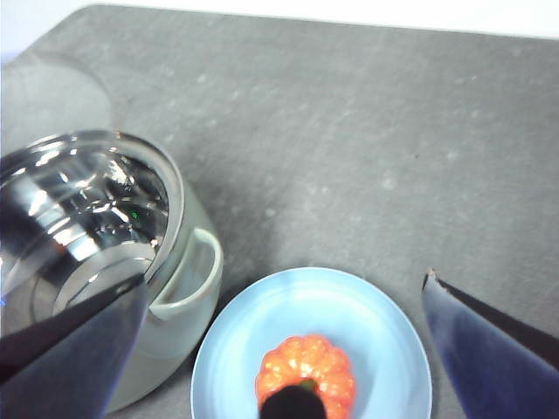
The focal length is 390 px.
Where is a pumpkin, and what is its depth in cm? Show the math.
Position in the image: (306, 375)
Opposite edges: (261, 365), (354, 382)
Size in pixels = √((354 − 261)² + (382 − 365)²) = 95 px
True size ≈ 7.2 cm
Depth = focal length × true size ÷ size in pixels = 390 × 7.2 ÷ 95 = 29.6 cm
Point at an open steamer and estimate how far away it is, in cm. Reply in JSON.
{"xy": [79, 218], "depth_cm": 42.8}
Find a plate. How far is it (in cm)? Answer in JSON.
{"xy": [385, 331], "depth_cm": 36.1}
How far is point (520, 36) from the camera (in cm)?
60.3
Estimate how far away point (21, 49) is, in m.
0.817
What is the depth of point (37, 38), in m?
0.826
